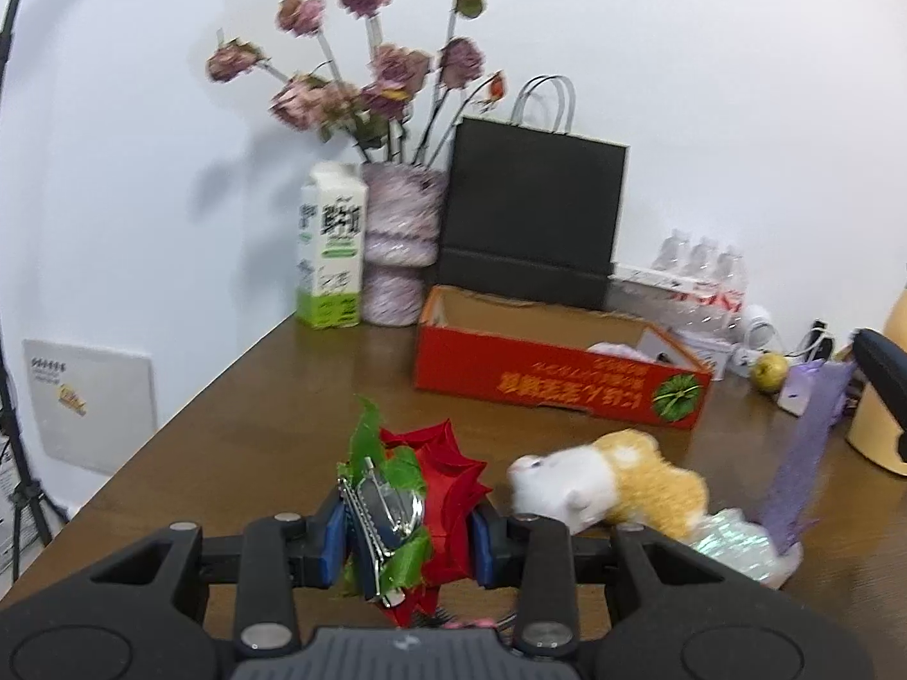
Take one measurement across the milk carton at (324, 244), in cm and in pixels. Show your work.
True span ≈ 9.1 cm
Opposite edges: (299, 243), (363, 247)
Apparent span = √((363 - 299)² + (247 - 243)²) = 64 px
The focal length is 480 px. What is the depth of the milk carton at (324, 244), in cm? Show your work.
Depth = focal length · true span / apparent span = 480 · 9.1 / 64 = 68.2 cm
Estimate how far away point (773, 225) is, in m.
0.688
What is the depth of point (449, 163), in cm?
64.1
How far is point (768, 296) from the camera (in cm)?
73.8
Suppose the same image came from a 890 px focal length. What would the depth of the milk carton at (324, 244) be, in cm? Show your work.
Depth = focal length · true span / apparent span = 890 · 9.1 / 64 = 126.5 cm
